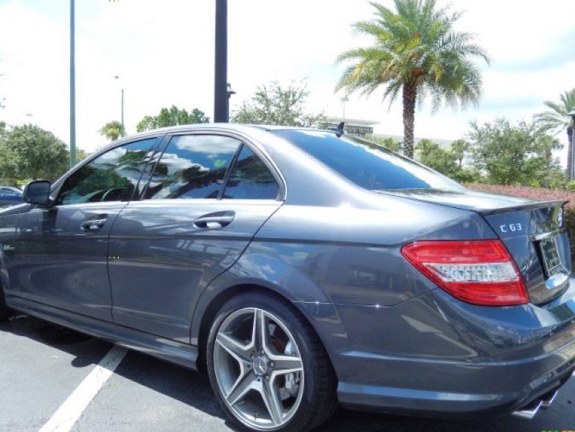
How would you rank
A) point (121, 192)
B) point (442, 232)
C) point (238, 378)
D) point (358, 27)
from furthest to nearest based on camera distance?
point (358, 27) → point (121, 192) → point (238, 378) → point (442, 232)

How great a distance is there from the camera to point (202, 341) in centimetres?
292

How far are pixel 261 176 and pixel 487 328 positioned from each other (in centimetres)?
141

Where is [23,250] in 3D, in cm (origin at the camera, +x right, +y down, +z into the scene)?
(-211, 27, 408)

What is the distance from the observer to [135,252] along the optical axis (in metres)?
3.17

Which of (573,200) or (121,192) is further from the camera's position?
(573,200)

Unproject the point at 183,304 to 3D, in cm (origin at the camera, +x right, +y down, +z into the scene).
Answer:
(-59, 51, 292)

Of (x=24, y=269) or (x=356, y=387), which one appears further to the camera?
(x=24, y=269)

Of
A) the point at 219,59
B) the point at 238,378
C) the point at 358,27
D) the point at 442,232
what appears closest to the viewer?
the point at 442,232

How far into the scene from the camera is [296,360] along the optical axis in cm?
249

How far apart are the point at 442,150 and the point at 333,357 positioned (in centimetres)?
5269

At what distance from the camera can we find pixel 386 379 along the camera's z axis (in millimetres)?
2273

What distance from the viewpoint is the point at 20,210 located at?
4258mm

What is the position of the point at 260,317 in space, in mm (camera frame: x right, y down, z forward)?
(-139, 517, 2620)

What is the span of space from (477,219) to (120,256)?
7.09 ft

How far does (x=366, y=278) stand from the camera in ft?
7.47

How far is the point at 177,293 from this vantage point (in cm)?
295

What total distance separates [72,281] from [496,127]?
93.0ft

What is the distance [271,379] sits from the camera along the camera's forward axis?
2622 mm

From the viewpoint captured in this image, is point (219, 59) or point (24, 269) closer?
point (24, 269)

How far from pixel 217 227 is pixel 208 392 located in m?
1.19

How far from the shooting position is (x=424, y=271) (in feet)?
7.14

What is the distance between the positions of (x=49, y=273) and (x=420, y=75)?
15.7 meters
